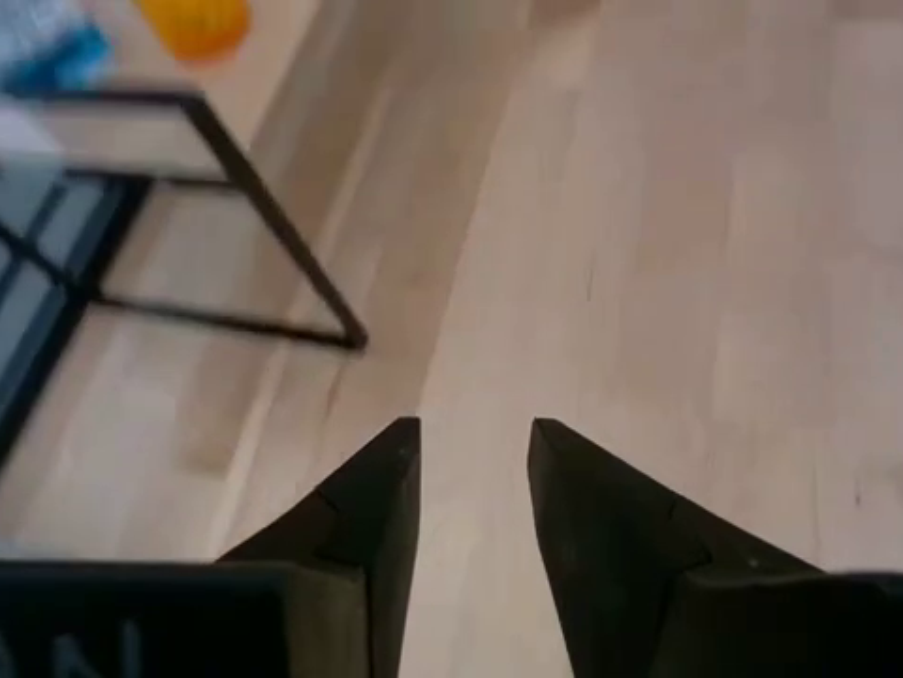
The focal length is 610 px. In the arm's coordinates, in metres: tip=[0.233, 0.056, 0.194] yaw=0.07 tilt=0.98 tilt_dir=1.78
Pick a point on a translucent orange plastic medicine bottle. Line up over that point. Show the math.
Translucent orange plastic medicine bottle: pixel (200, 27)
Going straight down, the gripper lands at: (536, 637)
Offset right in the image ≈ -0.108 m
Offset up in the image ≈ 0.209 m
Image right, in the arm's axes = (cos(yaw), sin(yaw)) = (cos(0.07), sin(0.07)) = (0.998, 0.070)
Image up, in the arm's axes = (-sin(yaw), cos(yaw)) = (-0.070, 0.998)
Move = offset right × image right + offset up × image up = -0.108 × (0.998, 0.070) + 0.209 × (-0.070, 0.998) = (-0.122, 0.201) m
New position = tip + move = (0.233, 0.056) + (-0.122, 0.201) = (0.111, 0.257) m
Length of the move = √((-0.122)² + 0.201²) = 0.235 m
Already lined up (within 0.02 m)? 0.235 ≥ 0.02, so no
